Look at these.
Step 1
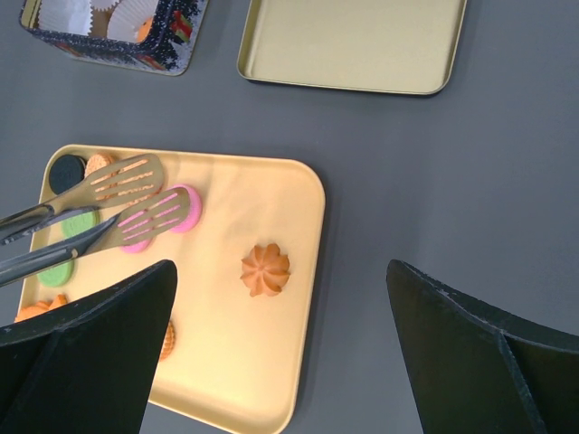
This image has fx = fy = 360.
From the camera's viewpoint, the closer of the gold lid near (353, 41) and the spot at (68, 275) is the gold lid near (353, 41).
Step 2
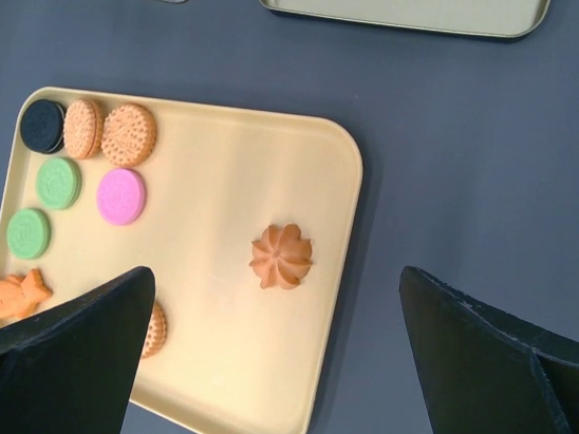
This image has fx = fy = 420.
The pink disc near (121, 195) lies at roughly 12.4 in from the camera.
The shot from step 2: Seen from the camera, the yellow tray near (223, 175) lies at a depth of 11.5 in.
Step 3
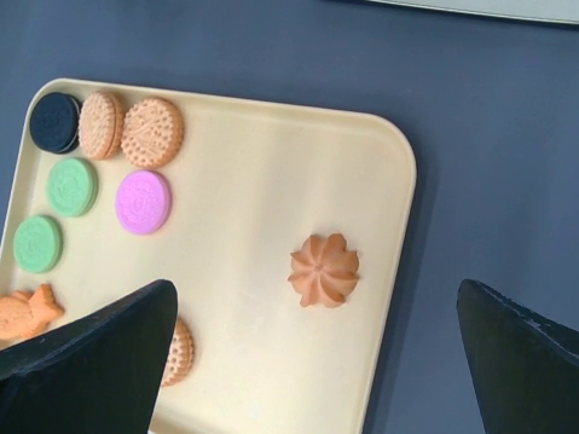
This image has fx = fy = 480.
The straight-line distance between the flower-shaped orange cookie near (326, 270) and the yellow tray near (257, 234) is 2.1 in.
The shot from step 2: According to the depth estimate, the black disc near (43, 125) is 13.4 in from the camera.
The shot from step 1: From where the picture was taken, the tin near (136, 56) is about 12.7 in away.
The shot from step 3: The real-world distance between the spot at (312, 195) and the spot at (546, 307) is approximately 5.5 in.
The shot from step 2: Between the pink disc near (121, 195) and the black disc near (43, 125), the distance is 4.0 in.
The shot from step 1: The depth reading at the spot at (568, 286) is 9.0 in.
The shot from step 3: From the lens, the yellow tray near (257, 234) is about 11.7 in away.
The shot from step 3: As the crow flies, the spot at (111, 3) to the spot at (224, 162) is 6.6 in.
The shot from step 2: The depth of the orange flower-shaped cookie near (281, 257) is 10.4 in.
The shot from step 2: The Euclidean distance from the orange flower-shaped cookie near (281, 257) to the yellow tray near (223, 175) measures 2.9 in.
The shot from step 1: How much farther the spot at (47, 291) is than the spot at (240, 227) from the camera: 2.5 in.
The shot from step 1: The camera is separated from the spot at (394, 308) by 5.5 in.
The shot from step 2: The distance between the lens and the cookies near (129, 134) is 12.2 in.
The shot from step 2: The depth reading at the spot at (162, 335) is 11.7 in.
